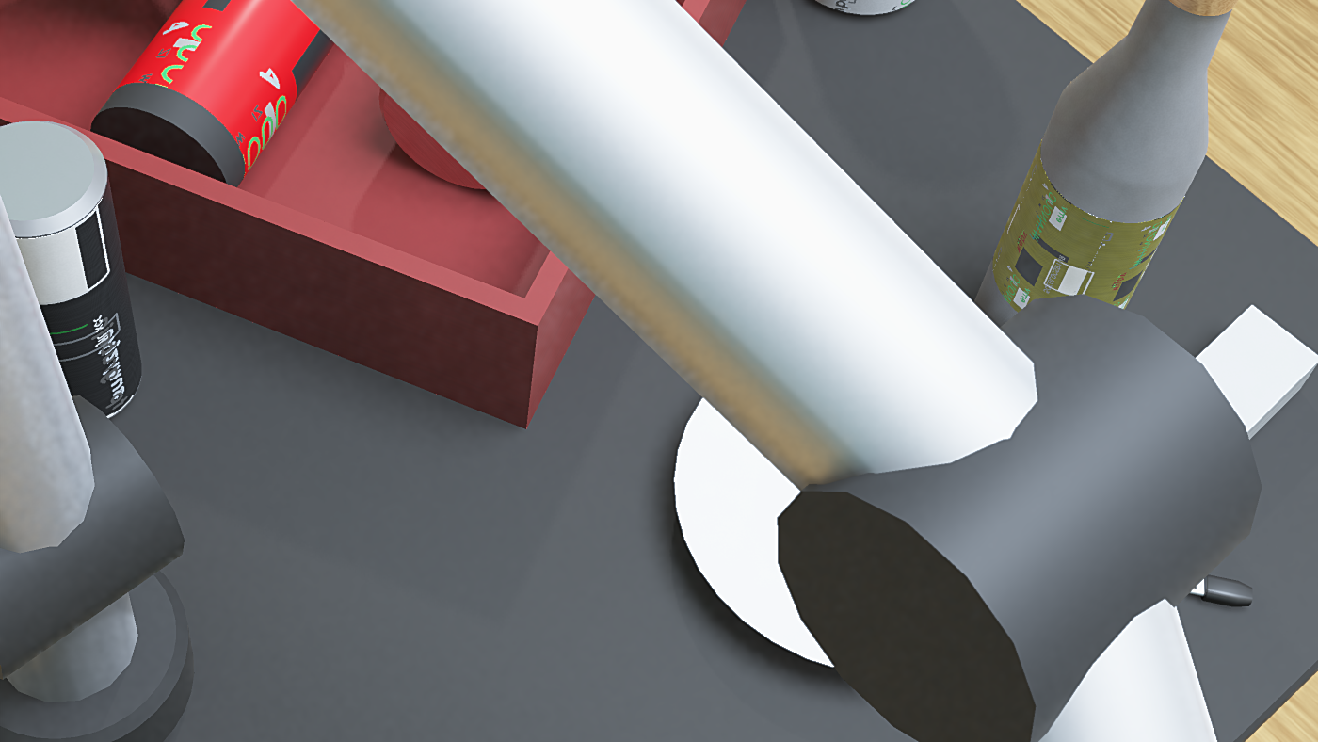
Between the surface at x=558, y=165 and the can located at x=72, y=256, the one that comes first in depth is the surface at x=558, y=165.
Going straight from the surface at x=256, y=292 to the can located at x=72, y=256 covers 11.8 centimeters.
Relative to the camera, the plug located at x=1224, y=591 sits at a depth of 81.5 centimeters.
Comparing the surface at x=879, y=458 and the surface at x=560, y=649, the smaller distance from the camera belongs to the surface at x=879, y=458.
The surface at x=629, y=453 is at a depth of 82.9 centimeters.
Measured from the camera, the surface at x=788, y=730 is 76.8 centimeters away.
